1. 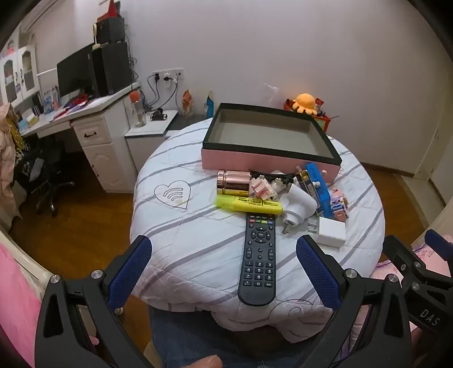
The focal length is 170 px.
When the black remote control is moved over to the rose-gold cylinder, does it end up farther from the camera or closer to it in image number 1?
farther
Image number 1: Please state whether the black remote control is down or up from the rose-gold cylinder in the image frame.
down
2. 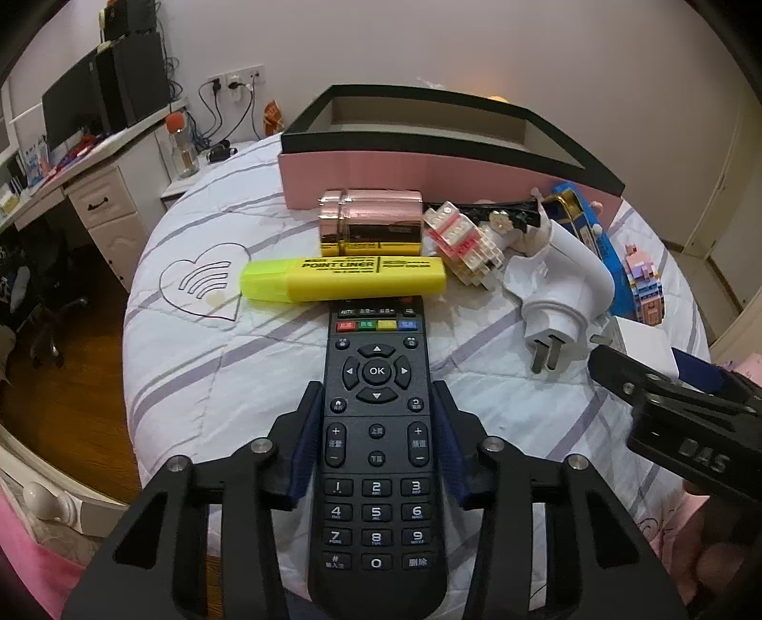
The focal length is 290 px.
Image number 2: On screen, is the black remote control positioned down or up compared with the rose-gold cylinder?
down
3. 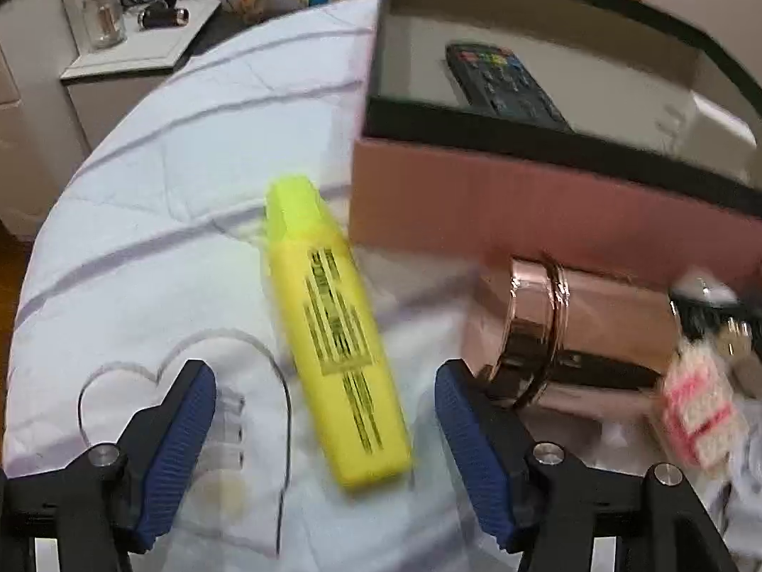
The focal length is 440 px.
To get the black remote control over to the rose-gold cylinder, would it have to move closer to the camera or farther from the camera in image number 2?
farther
